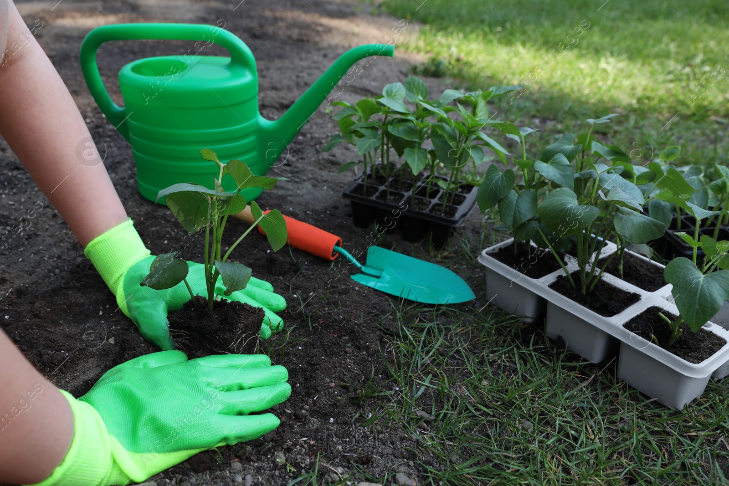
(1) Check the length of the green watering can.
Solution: around 36.5 cm
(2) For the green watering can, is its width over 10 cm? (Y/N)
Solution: Y
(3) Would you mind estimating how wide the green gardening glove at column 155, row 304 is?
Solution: around 9.1 cm
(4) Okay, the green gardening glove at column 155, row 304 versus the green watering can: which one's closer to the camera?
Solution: the green gardening glove
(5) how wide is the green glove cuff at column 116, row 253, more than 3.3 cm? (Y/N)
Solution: Y
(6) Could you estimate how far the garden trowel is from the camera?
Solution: around 77.4 cm
